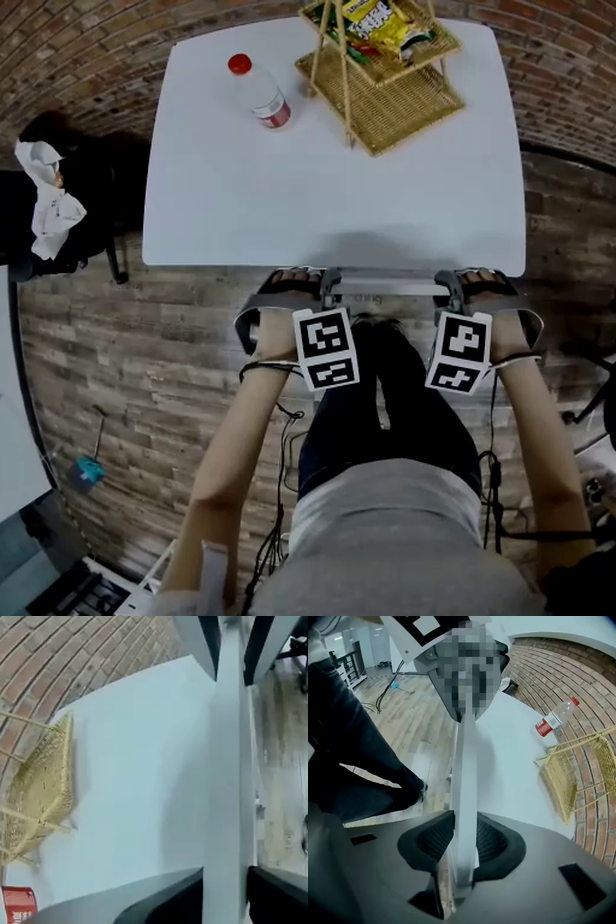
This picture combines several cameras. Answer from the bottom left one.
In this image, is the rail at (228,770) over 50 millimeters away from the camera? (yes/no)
Yes

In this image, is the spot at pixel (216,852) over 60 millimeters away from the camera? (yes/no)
Yes

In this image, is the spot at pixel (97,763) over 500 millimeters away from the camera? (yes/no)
No

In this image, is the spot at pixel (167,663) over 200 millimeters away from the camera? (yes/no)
Yes

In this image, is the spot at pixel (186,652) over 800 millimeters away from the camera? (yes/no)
Yes

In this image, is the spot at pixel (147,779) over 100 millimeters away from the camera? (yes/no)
Yes

